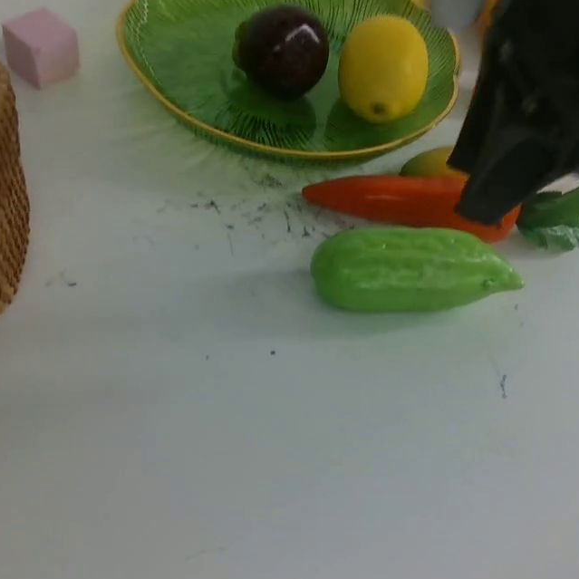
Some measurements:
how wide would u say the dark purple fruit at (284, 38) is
2.5 in.

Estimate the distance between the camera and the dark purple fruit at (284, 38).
21.8 in.

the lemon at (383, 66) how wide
2.4 in.

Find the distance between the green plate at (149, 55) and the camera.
22.9 in.

